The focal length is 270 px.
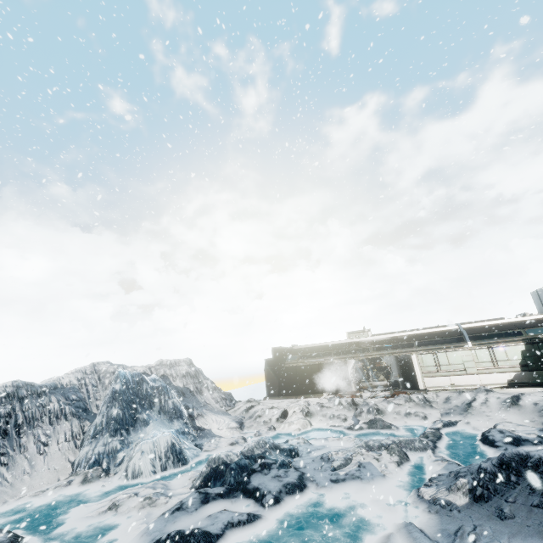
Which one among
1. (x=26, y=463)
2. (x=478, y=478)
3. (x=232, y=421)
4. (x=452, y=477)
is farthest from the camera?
(x=232, y=421)

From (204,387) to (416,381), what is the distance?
18.1m

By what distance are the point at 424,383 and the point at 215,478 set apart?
58.1ft

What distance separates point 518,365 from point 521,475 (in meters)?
15.5

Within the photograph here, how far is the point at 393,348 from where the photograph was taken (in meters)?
29.1

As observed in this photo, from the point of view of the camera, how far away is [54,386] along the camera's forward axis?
62.7 ft

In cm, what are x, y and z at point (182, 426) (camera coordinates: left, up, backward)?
(602, -1052, -1844)

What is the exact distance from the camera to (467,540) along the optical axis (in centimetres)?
652

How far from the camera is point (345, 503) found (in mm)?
9258

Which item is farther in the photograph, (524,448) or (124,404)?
(124,404)

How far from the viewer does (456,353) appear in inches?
815

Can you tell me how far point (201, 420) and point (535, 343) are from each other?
24349 mm

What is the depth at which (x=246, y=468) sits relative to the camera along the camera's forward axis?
11.2 meters

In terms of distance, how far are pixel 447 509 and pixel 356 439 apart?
7226 mm

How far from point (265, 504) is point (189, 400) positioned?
50.0 ft

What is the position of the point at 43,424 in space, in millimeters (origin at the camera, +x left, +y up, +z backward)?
(13727, -9228, -16359)

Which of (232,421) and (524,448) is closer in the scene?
(524,448)

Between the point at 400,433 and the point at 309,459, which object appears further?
the point at 400,433

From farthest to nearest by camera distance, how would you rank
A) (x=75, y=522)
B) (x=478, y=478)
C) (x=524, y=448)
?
(x=524, y=448), (x=75, y=522), (x=478, y=478)

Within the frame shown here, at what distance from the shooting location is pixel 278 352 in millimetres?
30594

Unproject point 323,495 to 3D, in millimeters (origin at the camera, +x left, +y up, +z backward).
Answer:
(-1875, -8065, -9758)

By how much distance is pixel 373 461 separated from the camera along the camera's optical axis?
11469 mm

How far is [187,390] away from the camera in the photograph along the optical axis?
2375 cm
